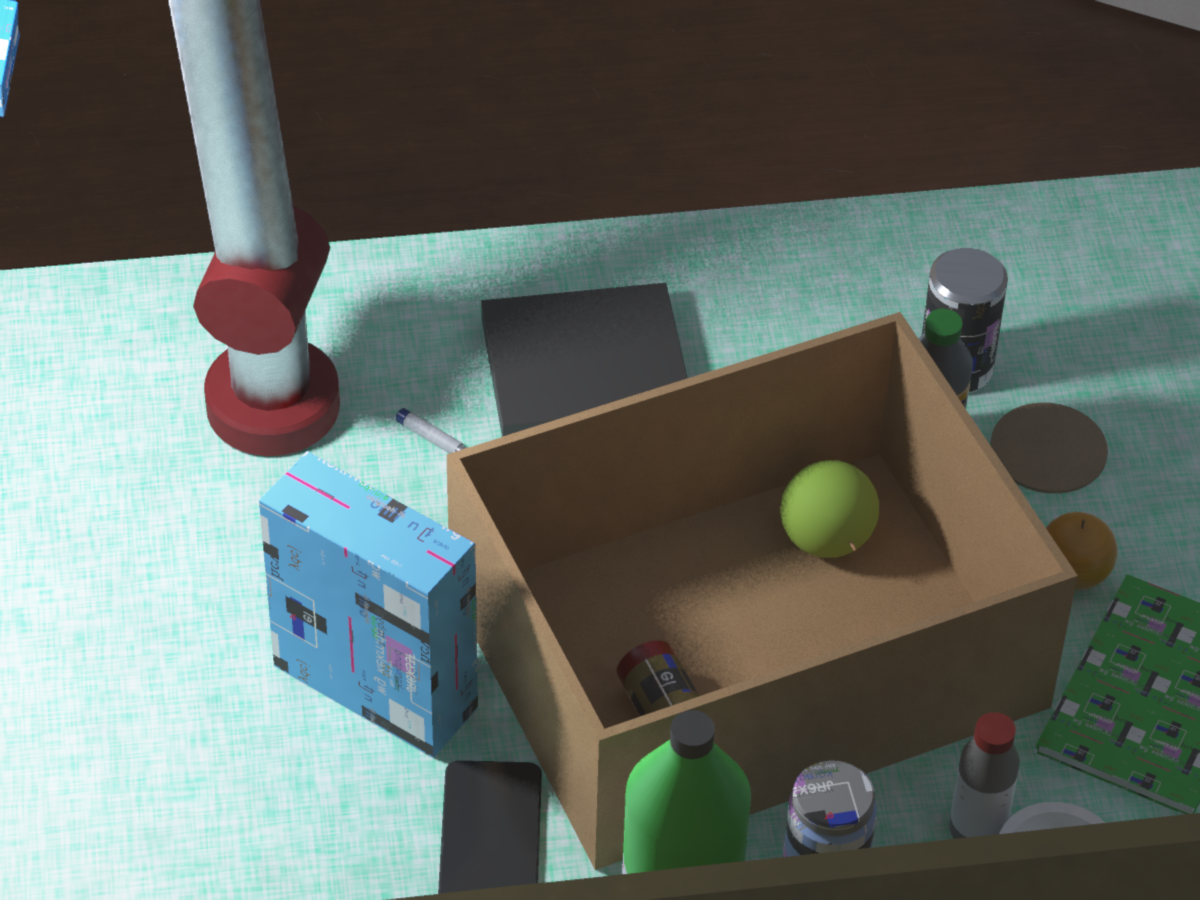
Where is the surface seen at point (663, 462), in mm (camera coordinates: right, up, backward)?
(52, -10, -2769)

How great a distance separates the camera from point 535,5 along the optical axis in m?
4.657

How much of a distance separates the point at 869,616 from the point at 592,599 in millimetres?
228

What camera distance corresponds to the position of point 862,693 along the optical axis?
2.584 m

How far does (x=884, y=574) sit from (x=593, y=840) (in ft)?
1.240

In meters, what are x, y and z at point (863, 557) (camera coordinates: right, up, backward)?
(0.219, -0.089, -2.812)

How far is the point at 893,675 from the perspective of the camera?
2.583 metres

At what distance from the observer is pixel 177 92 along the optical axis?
453.1 cm

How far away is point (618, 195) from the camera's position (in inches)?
173.96

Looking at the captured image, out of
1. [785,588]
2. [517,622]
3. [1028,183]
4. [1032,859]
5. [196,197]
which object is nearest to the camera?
[1032,859]

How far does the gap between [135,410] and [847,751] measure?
2.314ft

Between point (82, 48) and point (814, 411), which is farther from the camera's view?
point (82, 48)

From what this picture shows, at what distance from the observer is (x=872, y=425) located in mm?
2852

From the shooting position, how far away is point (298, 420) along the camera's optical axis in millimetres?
2858

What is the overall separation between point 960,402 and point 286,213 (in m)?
0.561

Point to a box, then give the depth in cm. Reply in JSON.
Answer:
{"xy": [578, 350], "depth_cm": 292.9}

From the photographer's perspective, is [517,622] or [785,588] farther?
[785,588]

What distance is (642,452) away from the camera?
2.747 meters
